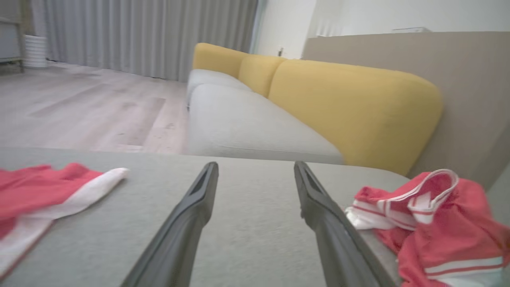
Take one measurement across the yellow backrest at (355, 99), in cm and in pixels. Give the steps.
Real size: about 41.5 cm
Opposite edges: (344, 159), (362, 66)
Size in the image = sqrt((362 - 344)^2 + (159 - 66)^2) = 95 px
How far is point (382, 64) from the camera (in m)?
1.03
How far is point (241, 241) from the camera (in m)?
0.23
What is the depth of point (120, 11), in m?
2.61
